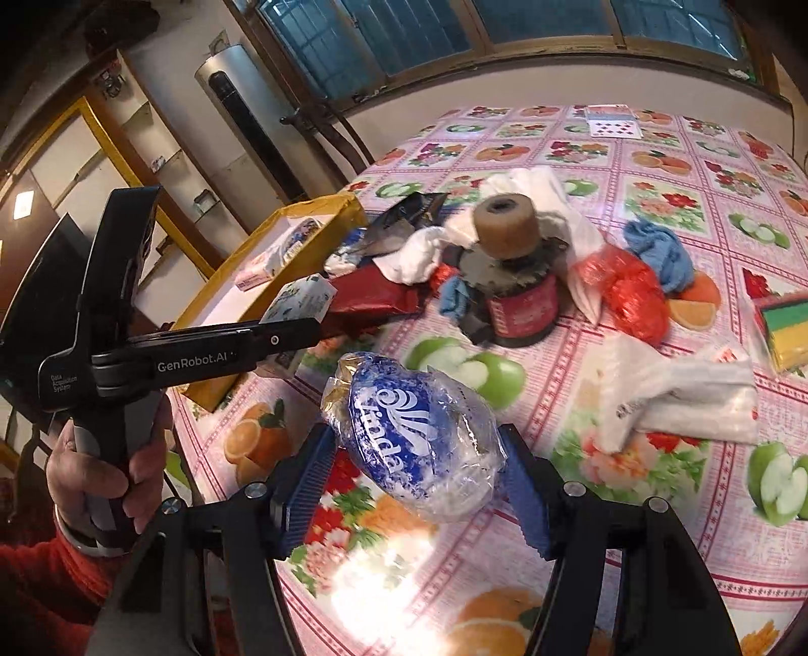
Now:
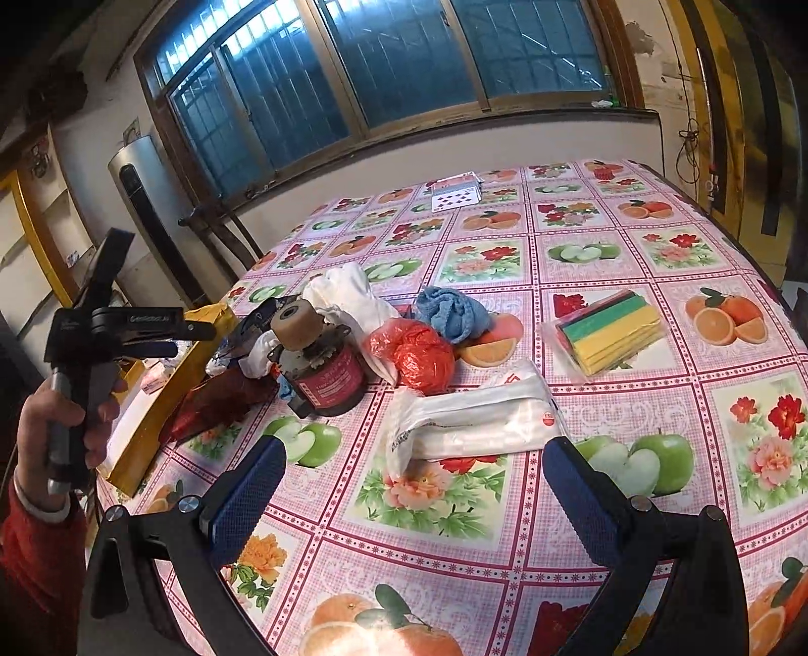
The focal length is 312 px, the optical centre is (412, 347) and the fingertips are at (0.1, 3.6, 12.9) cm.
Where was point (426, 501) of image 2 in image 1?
[629, 480]
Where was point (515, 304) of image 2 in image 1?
[709, 265]
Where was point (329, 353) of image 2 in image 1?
[541, 270]
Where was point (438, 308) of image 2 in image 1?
[652, 246]
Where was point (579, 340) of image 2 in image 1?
[778, 330]
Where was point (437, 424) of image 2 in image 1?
[675, 394]
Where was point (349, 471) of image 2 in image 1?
[538, 425]
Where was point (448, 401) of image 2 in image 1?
[693, 370]
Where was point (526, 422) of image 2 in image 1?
[739, 410]
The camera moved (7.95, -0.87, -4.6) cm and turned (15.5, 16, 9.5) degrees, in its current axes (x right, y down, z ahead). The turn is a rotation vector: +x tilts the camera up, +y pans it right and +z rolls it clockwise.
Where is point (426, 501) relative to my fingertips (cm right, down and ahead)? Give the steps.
Same point in image 1: (629, 480)
Lens distortion: too large to triangulate
Depth: about 17.1 cm
Right of the camera: about 0.9 cm
Down from the camera: about 9.2 cm
From the fingertips = (right, down, depth) - fingertips = (0.9, 9.2, 17.1) - (0.1, 3.6, 12.9) = (0.8, 5.6, 4.2) cm
Between the fingers? no
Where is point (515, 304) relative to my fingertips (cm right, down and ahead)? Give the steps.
Same point in image 1: (709, 265)
Lens distortion: too large to triangulate
Depth: about 27.7 cm
Right of the camera: about 9.6 cm
Down from the camera: about -4.0 cm
From the fingertips = (right, down, depth) - fingertips = (9.6, -4.0, 27.7) - (0.1, 3.6, 12.9) = (9.5, -7.6, 14.8) cm
Between the fingers? no
